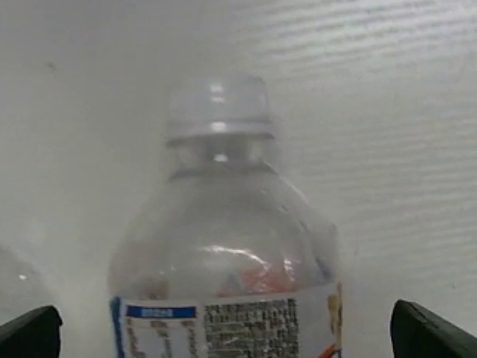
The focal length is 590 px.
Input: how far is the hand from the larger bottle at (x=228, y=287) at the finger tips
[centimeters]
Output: 0.9 cm
